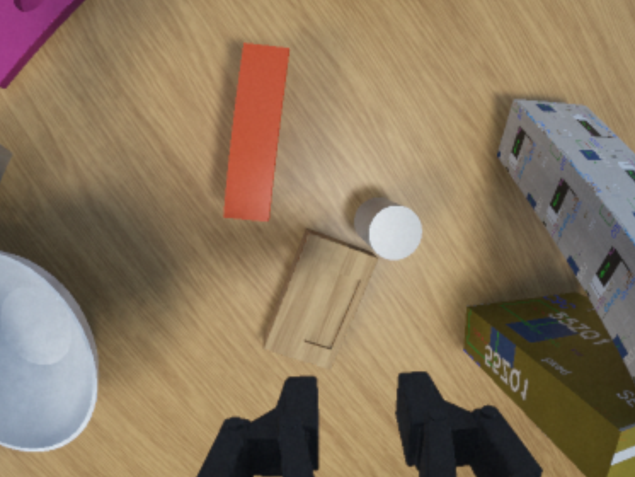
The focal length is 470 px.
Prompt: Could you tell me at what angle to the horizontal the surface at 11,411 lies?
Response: 59°

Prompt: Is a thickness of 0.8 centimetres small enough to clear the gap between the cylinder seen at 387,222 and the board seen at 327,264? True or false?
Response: false

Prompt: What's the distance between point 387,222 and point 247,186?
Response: 7.6 centimetres

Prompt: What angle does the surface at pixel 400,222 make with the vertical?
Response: 90°

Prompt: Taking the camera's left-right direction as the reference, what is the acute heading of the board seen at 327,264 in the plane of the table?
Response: 68°

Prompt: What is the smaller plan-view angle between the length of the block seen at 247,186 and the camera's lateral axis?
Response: 83°

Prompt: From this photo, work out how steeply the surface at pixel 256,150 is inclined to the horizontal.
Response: 0°

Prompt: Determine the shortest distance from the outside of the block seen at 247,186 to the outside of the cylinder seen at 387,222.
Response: 5.3 centimetres

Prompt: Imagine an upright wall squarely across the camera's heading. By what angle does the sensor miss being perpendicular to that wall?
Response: 13°

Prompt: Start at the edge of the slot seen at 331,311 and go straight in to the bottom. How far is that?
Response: 0.4 centimetres

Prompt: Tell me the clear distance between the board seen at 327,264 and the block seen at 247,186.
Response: 2.6 centimetres

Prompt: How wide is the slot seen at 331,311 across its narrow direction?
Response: 1.8 centimetres

